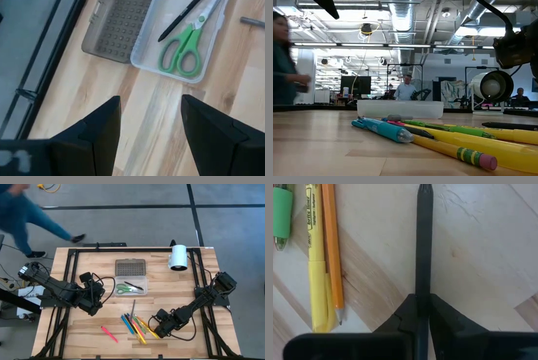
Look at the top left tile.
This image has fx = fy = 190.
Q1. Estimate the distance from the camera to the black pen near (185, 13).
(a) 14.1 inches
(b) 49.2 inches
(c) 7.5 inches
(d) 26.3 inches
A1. (a)

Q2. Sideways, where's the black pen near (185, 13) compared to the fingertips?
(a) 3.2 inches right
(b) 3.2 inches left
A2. (a)

